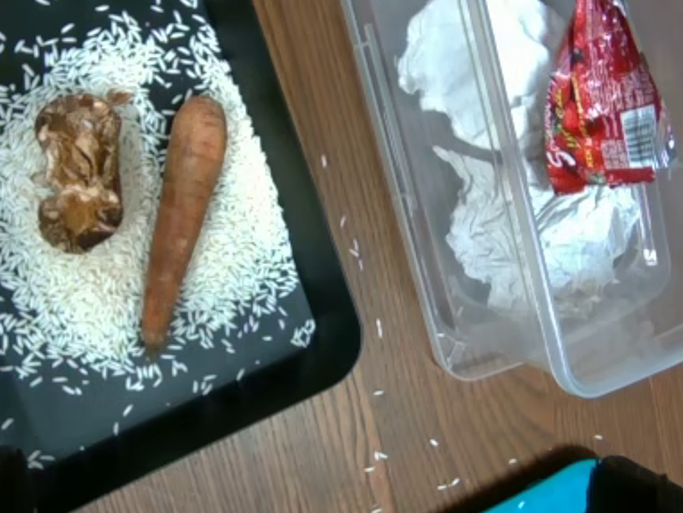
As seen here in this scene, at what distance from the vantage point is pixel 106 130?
0.252 meters

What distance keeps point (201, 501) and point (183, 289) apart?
4.45 inches

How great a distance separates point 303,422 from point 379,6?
23.1 cm

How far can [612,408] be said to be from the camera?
0.411m

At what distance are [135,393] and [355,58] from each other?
0.209 metres

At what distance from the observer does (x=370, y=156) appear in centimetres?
32.9

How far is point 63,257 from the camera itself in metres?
0.265

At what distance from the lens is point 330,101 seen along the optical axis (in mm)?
319

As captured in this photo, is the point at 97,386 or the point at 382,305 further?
the point at 382,305

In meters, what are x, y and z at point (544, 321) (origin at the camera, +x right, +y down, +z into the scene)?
(0.086, 0.028, 0.253)

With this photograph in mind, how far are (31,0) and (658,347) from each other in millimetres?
335

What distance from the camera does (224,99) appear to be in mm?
292

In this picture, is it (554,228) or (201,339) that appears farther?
(554,228)

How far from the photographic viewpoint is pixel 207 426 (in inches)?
10.96

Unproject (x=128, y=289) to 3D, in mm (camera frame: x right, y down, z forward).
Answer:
(-103, 16, 277)

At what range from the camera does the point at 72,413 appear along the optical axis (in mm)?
271

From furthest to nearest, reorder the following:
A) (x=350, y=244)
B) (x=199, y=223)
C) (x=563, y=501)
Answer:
(x=563, y=501)
(x=350, y=244)
(x=199, y=223)

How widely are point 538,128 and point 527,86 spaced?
0.024 meters

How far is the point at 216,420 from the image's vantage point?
0.282m

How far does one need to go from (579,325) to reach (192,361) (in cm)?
25.4

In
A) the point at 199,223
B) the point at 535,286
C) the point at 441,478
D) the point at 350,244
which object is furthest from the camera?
the point at 441,478

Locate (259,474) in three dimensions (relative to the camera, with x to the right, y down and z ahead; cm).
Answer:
(-4.5, 11.8, 31.1)

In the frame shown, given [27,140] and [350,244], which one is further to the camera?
[350,244]
